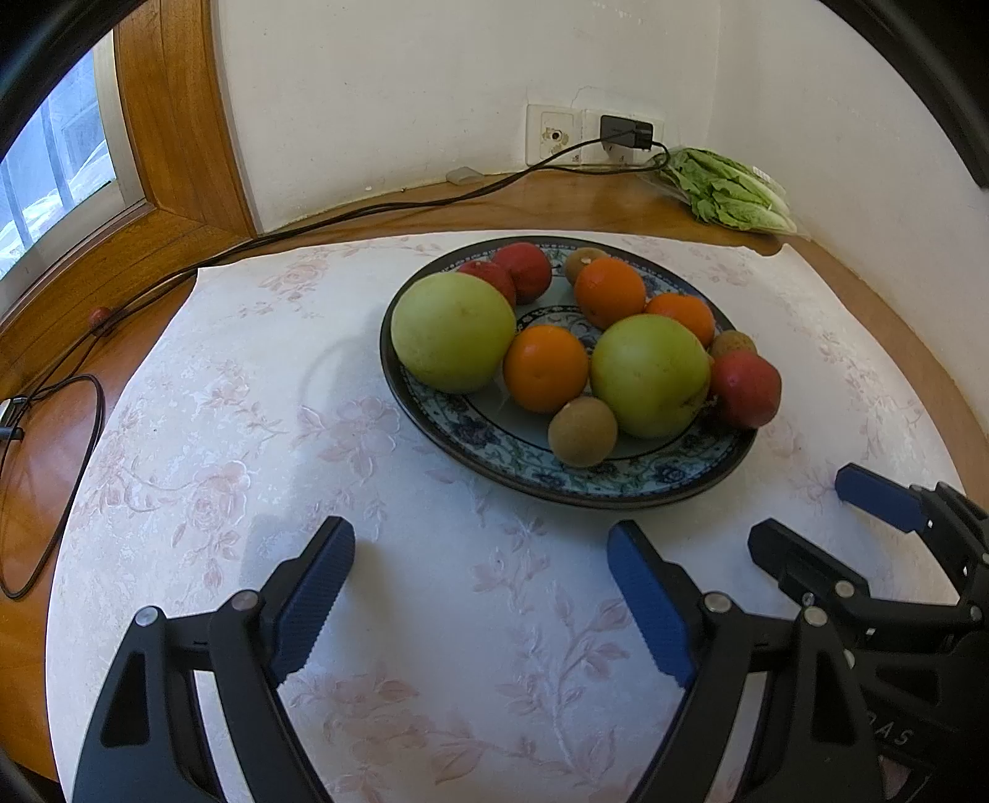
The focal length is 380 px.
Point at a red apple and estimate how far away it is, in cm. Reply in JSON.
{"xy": [747, 386], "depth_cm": 10.9}
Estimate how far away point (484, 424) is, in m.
0.141
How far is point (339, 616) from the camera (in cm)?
10.2
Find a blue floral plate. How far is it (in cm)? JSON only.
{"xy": [482, 430], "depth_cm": 13.7}
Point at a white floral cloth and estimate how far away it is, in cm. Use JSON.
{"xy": [482, 664], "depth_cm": 9.4}
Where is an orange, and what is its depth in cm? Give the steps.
Pixel: (547, 366)
Edge pixels: (510, 392), (580, 342)
Apparent size = √((580 - 510)² + (392 - 342)²) = 86 px
Real size ≈ 3.0 cm
Distance = focal length · real size / apparent size = 380 · 3.0 / 86 = 13.3 cm
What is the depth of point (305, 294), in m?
0.216
